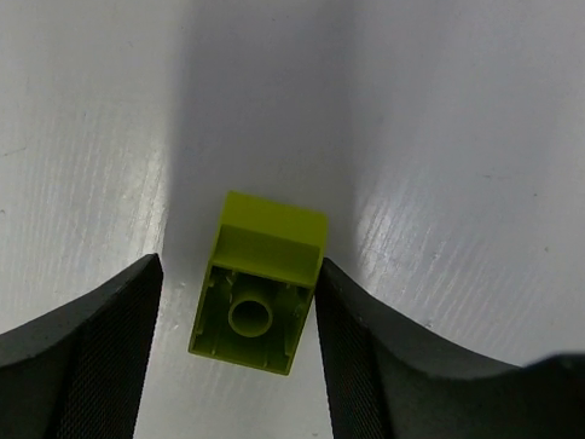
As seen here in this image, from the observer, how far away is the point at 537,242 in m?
0.153

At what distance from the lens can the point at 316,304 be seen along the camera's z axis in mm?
146

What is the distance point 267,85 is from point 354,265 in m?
0.063

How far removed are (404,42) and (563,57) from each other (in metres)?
0.044

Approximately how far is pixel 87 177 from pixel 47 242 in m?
0.027

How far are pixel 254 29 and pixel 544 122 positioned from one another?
8.7 centimetres

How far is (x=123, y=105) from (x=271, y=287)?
0.069 meters

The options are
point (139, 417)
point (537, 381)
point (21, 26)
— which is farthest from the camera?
point (139, 417)

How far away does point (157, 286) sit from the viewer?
14.2 cm

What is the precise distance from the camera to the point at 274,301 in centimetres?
14.0

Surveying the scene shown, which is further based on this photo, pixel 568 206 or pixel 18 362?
pixel 568 206

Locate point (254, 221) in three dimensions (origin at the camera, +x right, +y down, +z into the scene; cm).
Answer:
(-1.1, 0.1, 13.7)

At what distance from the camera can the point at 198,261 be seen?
0.501ft

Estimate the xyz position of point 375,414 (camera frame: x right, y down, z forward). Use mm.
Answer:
(13, 31, 76)

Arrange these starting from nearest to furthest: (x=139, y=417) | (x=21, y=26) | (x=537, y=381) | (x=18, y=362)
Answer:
(x=537, y=381) → (x=18, y=362) → (x=21, y=26) → (x=139, y=417)

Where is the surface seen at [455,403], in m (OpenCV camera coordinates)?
(0.016, 0.018, 0.049)

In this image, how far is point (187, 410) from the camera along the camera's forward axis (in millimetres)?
172

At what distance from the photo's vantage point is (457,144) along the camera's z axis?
142 millimetres

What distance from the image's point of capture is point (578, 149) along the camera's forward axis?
144 millimetres

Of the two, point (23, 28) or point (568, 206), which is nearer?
point (23, 28)

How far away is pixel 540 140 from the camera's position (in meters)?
0.143

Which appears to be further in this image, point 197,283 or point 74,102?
point 197,283

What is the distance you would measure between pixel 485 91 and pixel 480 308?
0.230 feet
